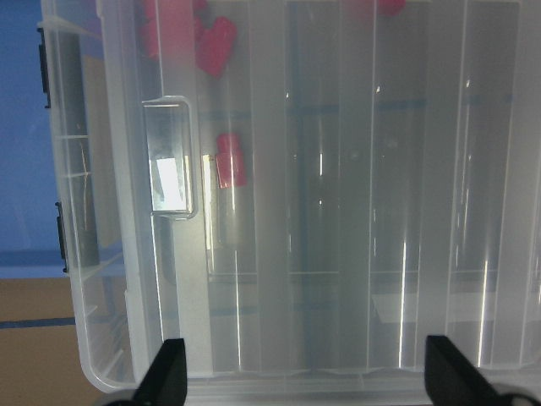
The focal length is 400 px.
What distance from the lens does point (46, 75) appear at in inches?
10.24

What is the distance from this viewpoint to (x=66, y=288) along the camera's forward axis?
47.0cm

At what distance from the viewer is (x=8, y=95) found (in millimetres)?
425

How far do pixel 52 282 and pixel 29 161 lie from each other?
143 millimetres

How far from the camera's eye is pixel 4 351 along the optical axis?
487 millimetres

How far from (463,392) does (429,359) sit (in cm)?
2.4

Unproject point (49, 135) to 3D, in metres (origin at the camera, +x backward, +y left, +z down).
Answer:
(-0.436, 0.252, -0.074)

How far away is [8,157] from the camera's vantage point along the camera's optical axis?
44.0cm

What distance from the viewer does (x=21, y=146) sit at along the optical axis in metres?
0.44

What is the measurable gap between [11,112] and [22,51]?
2.61 inches

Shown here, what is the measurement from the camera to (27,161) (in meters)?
0.44

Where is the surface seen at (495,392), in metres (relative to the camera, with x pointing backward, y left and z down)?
(-0.108, -0.060, 0.052)

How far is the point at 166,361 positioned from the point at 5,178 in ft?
1.39

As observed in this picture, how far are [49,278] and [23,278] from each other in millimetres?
31

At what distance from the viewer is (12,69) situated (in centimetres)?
41.9

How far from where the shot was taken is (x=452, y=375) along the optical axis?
0.403 feet

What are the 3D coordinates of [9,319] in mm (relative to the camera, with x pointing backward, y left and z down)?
(-479, 326, 142)

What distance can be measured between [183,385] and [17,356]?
1.541 feet
